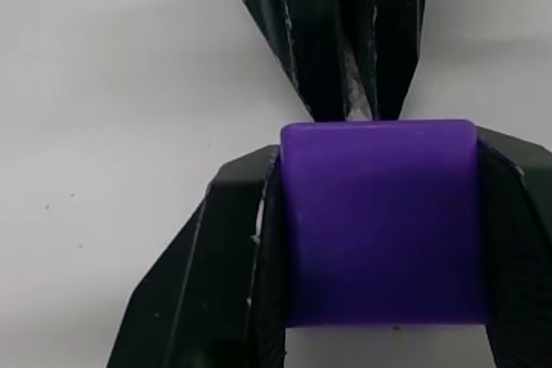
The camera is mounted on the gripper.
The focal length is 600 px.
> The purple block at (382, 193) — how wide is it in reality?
~1.0 inches.
